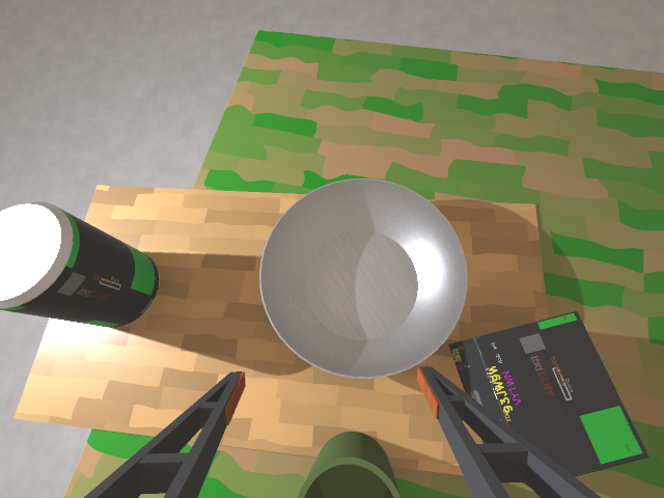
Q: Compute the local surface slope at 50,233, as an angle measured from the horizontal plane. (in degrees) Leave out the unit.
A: 0
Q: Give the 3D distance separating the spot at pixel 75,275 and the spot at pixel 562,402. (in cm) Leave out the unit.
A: 31.6
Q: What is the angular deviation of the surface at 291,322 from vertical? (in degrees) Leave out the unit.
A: 37
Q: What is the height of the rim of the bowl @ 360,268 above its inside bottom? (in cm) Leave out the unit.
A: 4.4
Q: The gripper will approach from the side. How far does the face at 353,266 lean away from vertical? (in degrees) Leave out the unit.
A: 90
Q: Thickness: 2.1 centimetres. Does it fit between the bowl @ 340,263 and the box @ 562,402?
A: no
